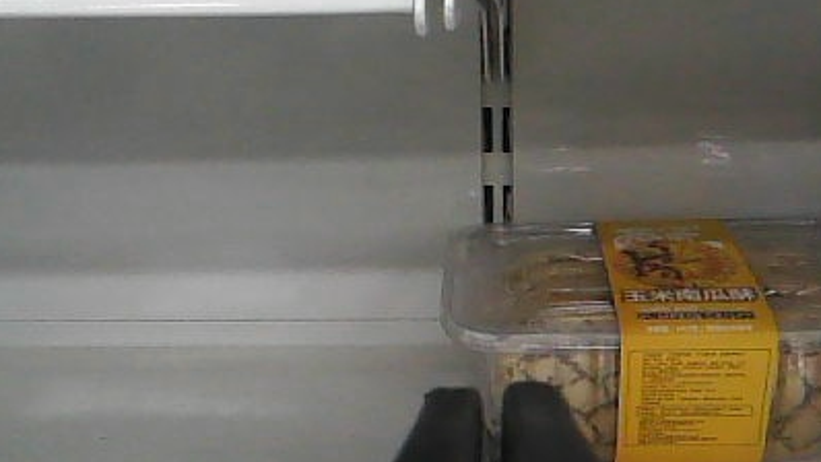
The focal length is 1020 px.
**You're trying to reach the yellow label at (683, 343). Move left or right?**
right

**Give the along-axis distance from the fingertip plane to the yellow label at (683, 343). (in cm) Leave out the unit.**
31.6

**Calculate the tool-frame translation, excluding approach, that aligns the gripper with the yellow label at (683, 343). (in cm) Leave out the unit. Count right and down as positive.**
9.5, 16.0

